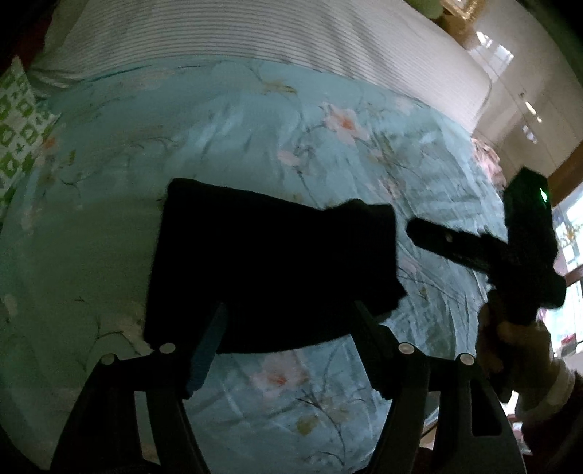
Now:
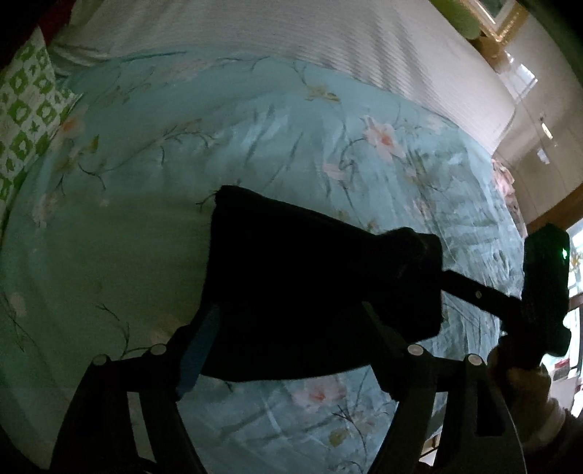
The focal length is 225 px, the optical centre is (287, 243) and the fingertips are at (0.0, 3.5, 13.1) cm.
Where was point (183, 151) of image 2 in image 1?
[146, 155]
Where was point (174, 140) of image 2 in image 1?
[138, 146]
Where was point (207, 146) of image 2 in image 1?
[166, 148]
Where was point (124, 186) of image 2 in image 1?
[96, 192]
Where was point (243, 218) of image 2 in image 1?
[190, 205]
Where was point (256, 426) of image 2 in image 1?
[216, 409]
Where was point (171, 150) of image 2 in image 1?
[135, 156]
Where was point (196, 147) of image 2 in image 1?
[156, 151]
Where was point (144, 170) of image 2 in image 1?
[112, 176]
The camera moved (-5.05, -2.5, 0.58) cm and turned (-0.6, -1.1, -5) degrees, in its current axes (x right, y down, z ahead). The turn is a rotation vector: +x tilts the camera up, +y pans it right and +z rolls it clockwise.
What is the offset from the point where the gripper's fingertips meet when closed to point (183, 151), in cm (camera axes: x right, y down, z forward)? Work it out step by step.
Same point in image 1: (146, 155)
Lens distortion: too large to triangulate
Estimated depth ~ 25.3 cm
Right of the camera ~ -13.5 cm
Down from the camera ~ -12.0 cm
Offset = (right, down, depth) - fingertips = (-13.5, -12.0, 25.3) - (0.0, 3.5, 13.1) = (-13.5, -15.5, 12.2) cm
Between the fingers? no
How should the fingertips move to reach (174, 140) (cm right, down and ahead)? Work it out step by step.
Same point in image 1: (138, 146)
Lens distortion: too large to triangulate
Estimated depth ~ 25.3 cm
Right of the camera ~ -15.3 cm
Down from the camera ~ -13.9 cm
Offset = (right, down, depth) - fingertips = (-15.3, -13.9, 25.3) - (0.0, 3.5, 13.1) = (-15.3, -17.4, 12.2) cm
Between the fingers? no
